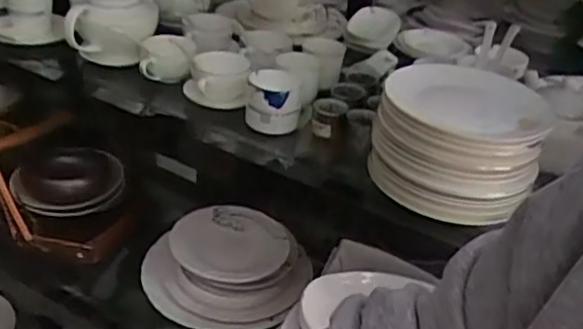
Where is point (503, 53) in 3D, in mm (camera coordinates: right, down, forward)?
(328, -171, 962)

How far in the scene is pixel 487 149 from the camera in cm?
65.5

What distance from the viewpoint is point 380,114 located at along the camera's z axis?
0.718m

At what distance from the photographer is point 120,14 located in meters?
0.963

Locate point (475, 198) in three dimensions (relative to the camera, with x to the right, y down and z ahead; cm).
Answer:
(20.0, 3.7, 67.8)

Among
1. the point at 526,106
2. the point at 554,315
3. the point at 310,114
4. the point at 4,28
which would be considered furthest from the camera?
the point at 4,28

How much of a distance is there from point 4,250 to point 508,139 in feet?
3.141

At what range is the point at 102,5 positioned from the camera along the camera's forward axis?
1089 mm

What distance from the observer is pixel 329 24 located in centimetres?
114.4

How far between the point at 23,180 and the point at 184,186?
0.409 metres

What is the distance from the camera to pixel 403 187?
68.0 centimetres

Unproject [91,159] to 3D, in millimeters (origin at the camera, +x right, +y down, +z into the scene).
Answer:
(-410, -9, 1276)

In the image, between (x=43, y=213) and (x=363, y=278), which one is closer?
(x=363, y=278)

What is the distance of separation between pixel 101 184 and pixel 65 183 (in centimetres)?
12.4

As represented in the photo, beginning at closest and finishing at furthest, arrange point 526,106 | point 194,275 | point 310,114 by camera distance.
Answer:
point 526,106 < point 310,114 < point 194,275

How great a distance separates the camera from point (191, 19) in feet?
3.361

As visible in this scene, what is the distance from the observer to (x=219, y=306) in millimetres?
1025

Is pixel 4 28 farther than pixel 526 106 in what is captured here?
Yes

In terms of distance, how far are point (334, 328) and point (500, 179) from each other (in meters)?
0.368

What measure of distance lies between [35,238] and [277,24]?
1.900 feet

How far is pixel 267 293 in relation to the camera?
103.4 centimetres

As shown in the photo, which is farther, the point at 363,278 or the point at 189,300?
the point at 189,300

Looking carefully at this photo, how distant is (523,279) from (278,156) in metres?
0.609
